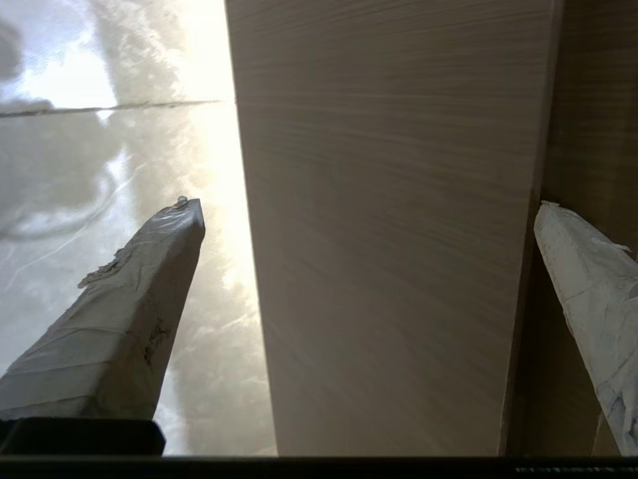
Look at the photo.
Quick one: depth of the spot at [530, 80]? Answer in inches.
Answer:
5 inches, roughly.
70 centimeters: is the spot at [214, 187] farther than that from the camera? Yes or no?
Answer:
no
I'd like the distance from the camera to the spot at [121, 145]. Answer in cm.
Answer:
The camera is 48 centimeters from the spot at [121, 145].
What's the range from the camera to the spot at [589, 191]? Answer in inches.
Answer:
About 5 inches.
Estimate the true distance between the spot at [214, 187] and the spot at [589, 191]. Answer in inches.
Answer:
About 18 inches.
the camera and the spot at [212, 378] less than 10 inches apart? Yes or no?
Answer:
no
